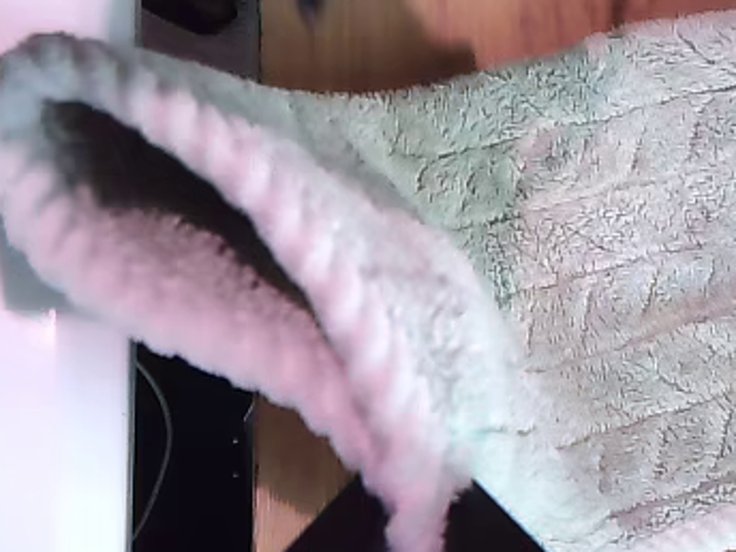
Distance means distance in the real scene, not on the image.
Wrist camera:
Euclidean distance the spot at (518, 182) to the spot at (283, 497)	4.1 inches
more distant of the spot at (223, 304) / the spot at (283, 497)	the spot at (283, 497)
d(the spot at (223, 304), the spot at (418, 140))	5.1 inches
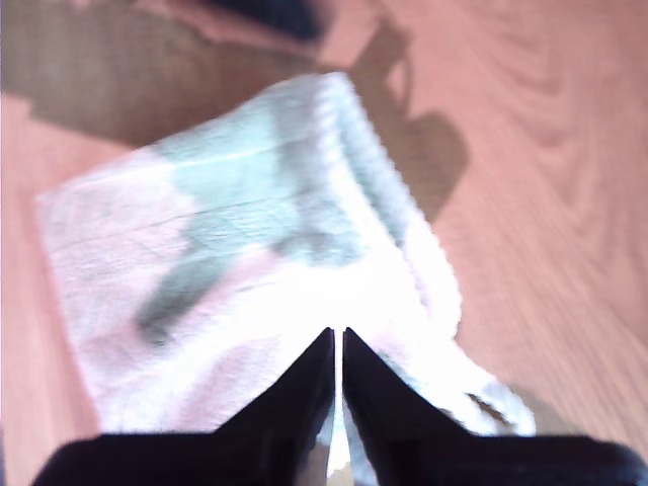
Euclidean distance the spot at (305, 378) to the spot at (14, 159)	7.8 inches
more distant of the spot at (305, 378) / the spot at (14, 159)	the spot at (14, 159)
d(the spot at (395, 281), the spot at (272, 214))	2.4 inches
